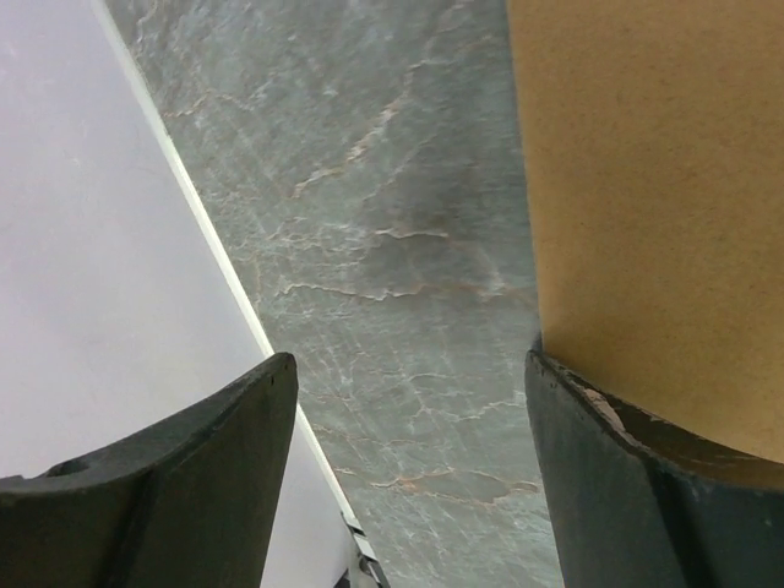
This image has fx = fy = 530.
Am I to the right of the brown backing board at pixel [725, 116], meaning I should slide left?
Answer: nope
